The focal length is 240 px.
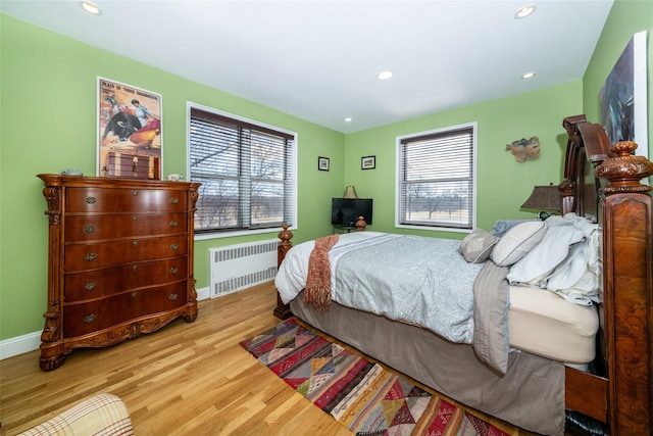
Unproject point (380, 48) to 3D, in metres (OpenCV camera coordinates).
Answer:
(0.49, -1.53, 2.20)

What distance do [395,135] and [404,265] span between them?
303 centimetres

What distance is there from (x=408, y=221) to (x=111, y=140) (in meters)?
3.93

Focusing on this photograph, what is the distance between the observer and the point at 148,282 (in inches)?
84.1

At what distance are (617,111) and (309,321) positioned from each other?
269 centimetres

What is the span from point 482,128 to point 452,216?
1.28 metres

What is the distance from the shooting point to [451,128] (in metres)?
3.56

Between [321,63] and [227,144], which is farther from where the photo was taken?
[227,144]

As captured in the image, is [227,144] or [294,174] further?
[294,174]

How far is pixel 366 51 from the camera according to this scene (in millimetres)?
2248

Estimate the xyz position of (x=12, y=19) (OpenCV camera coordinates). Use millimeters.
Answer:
(-2371, -1496, 1837)

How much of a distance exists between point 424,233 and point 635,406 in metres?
2.99

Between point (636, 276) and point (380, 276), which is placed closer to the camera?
point (636, 276)

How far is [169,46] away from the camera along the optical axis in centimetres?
220

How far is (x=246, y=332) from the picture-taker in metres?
2.26

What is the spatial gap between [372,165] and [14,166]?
418cm

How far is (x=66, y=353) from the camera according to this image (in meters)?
1.77

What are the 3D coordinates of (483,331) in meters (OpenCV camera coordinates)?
(0.83, 0.60, 1.28)

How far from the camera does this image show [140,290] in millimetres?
2090

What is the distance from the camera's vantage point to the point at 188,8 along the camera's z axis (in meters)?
1.77

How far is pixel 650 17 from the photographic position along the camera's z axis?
1.23 metres

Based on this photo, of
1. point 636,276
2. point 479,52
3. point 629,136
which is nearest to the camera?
point 636,276

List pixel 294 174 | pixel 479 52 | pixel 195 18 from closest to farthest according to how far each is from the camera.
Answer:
pixel 195 18, pixel 479 52, pixel 294 174
